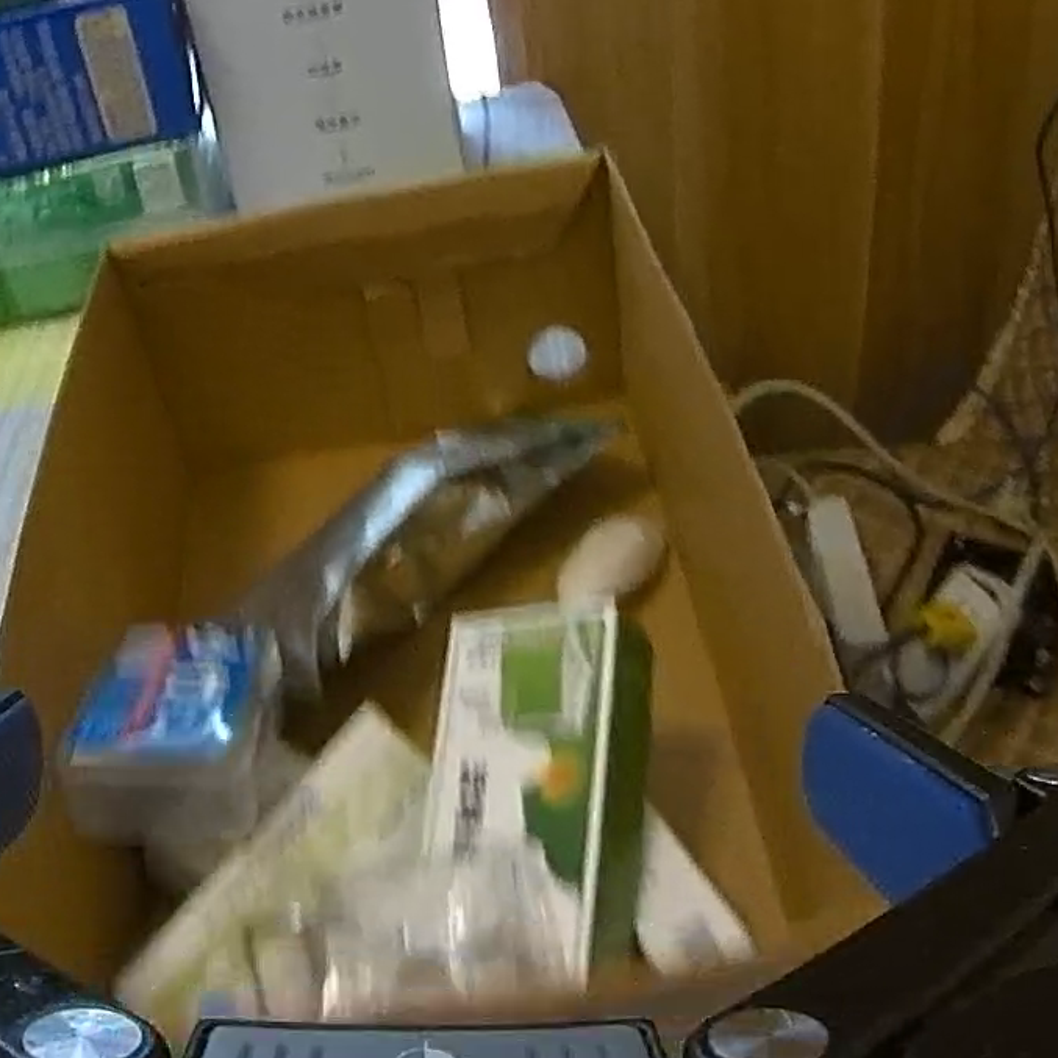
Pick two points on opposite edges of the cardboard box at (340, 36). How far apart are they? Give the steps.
Physical size ≈ 12.7 cm
Edges: (200, 63), (438, 19)
Size in pixels = √((438 - 200)² + (63 - 19)²) = 242 px
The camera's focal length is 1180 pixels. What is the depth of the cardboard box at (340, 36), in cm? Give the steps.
Distance = focal length × physical size / size in pixels = 1180 × 12.7 / 242 = 61.9 cm
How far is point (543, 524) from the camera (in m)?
0.49
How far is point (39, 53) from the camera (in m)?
0.57
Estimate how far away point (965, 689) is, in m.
0.69
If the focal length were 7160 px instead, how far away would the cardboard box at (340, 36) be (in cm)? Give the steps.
Distance = focal length × physical size / size in pixels = 7160 × 12.7 / 242 = 375.8 cm
